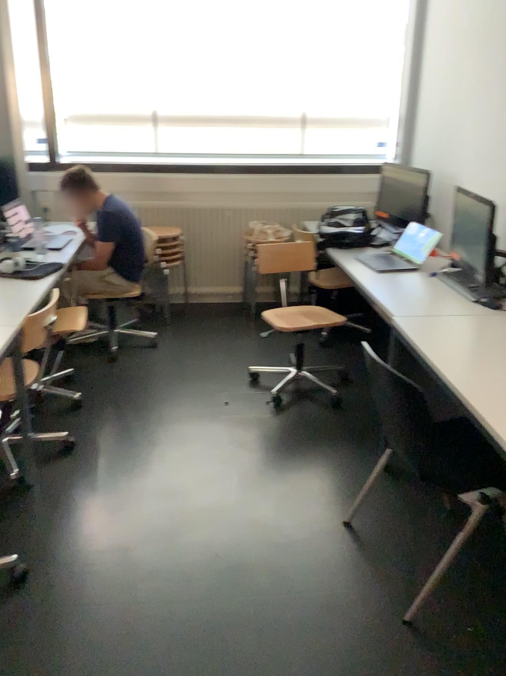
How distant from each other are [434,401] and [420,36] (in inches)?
110

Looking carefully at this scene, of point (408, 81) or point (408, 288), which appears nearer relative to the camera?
point (408, 288)

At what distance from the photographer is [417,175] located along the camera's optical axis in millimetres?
3993

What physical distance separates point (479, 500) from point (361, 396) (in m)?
1.54

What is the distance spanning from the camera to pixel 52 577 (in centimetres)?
213

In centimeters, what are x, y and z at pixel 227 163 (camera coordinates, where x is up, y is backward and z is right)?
(136, -470, -20)

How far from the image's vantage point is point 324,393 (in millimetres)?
3463

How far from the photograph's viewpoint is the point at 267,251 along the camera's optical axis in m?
3.59

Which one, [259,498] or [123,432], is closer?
[259,498]

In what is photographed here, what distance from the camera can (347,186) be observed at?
482cm

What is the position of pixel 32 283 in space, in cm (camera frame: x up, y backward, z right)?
(26, -289, -106)

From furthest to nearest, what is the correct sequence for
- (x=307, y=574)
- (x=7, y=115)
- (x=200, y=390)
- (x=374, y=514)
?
1. (x=7, y=115)
2. (x=200, y=390)
3. (x=374, y=514)
4. (x=307, y=574)

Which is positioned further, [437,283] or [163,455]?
[437,283]

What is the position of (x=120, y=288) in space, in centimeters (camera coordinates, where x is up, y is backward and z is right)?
(31, -381, -84)

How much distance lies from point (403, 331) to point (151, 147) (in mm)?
3219

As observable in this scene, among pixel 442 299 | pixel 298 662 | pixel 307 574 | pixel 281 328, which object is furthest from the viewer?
pixel 281 328

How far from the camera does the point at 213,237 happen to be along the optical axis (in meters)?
4.80

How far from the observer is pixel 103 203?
369 centimetres

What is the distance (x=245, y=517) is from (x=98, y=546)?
580 mm

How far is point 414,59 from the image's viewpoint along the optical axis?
431 cm

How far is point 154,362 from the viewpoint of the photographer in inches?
153

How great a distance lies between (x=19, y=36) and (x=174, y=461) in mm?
3179

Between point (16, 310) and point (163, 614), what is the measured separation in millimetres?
1317
